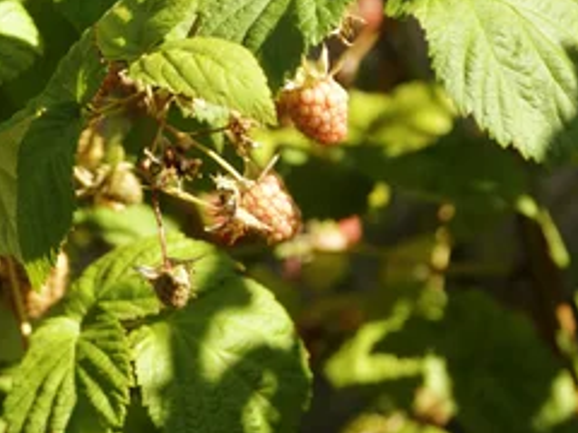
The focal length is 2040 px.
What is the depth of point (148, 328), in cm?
48.3
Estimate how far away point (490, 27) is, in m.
0.414
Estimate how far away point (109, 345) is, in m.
0.463
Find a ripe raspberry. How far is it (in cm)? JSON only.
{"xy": [254, 212], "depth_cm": 44.1}
